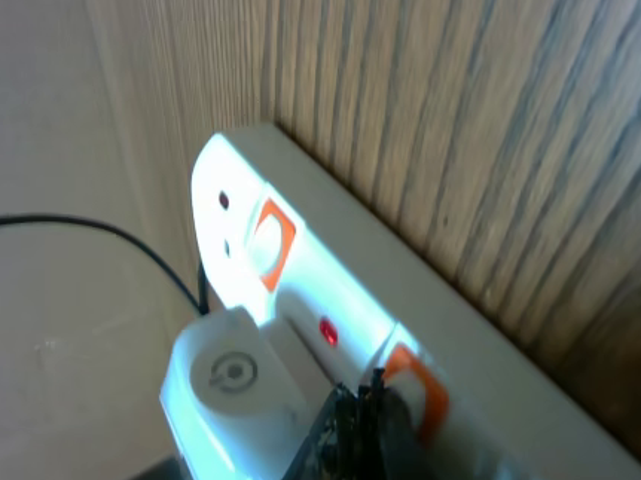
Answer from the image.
In terms of distance to the camera, between pixel column 67, row 354 and pixel column 606, row 204 the larger belongs to pixel column 67, row 354.
From the viewpoint of this photo, pixel column 626, row 453 is 7.7 cm away.
Pixel column 308, row 241 is at a depth of 11.6 cm.
Relative to the camera, pixel column 310, row 439 sits at a depth of 7.2 cm.
The distance from the camera to pixel column 265, row 31 exceeds that to pixel column 490, row 283 by 4.8 cm.
